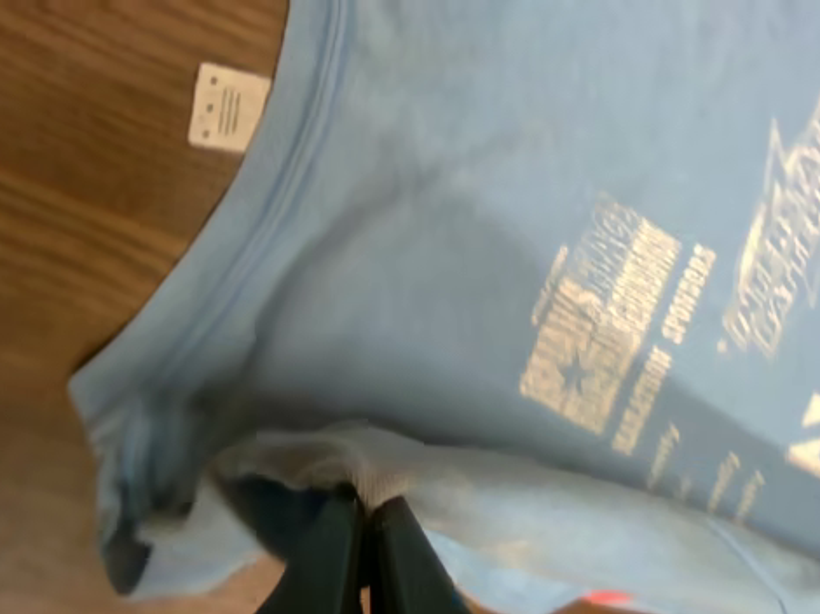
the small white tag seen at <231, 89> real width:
0.021 m
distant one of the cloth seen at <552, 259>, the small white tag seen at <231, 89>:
the cloth
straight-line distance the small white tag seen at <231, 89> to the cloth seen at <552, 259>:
0.139 m
